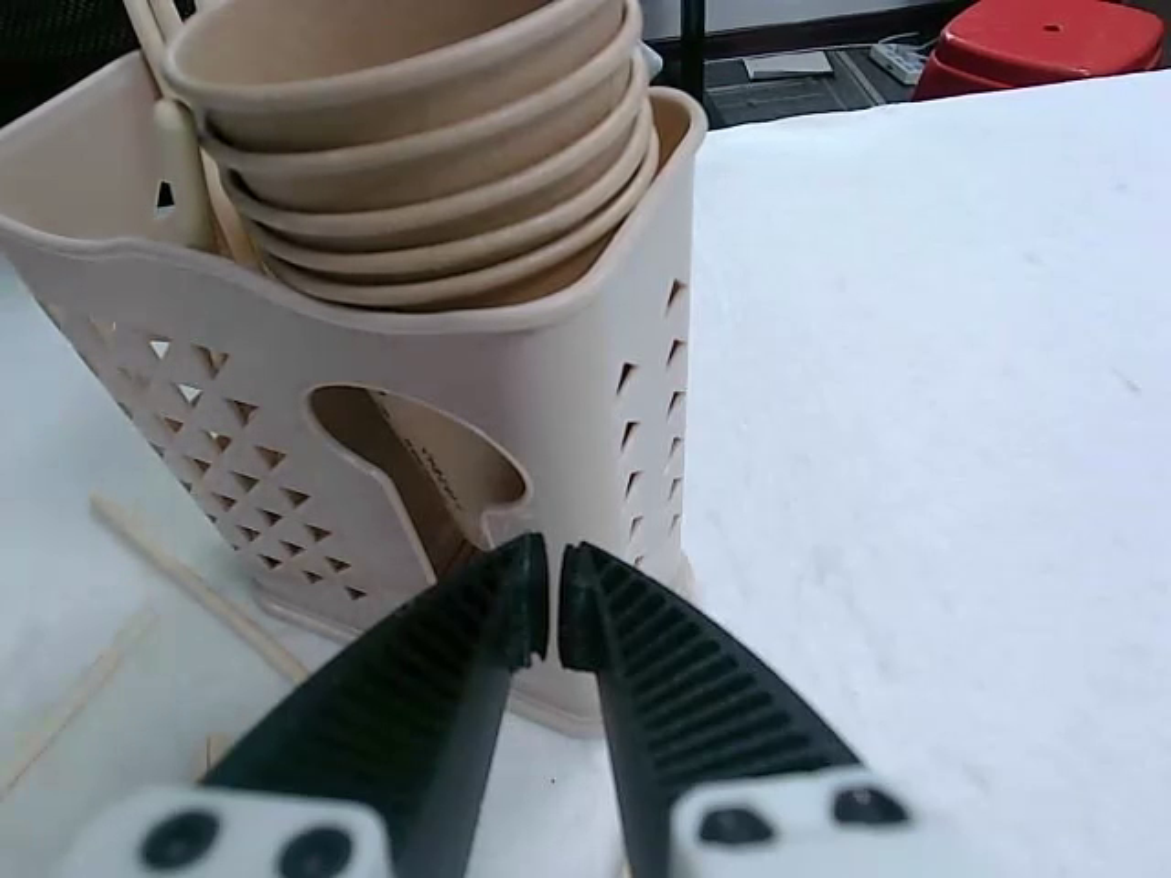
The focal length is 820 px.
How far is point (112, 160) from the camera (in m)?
0.192
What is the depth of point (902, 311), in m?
0.346
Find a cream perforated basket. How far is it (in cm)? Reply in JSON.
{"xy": [246, 375], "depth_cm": 16.7}
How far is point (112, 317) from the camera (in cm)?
17.3
